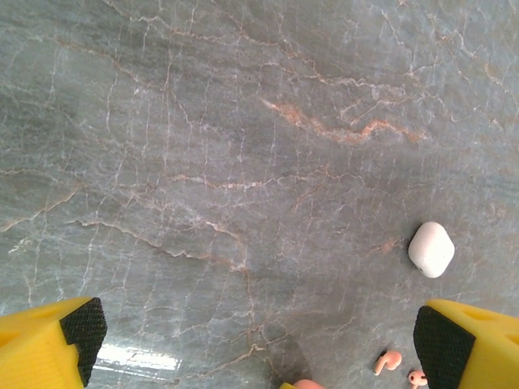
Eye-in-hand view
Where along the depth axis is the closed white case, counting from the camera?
The camera is 29.8 cm from the closed white case.
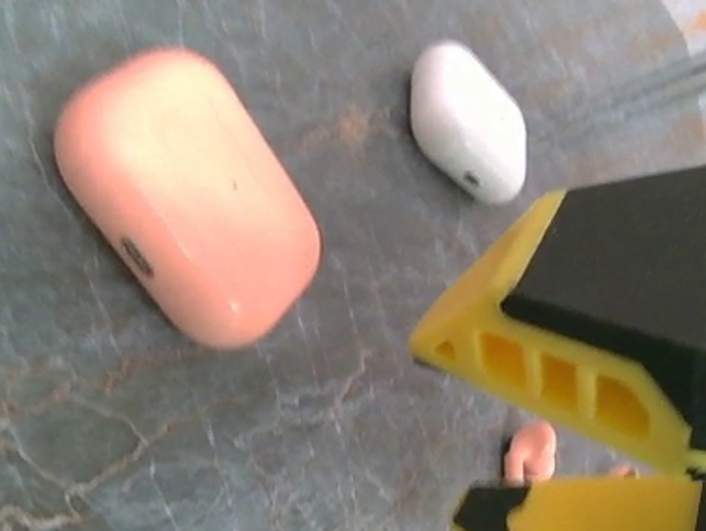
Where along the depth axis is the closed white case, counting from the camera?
The camera is 25.0 cm from the closed white case.
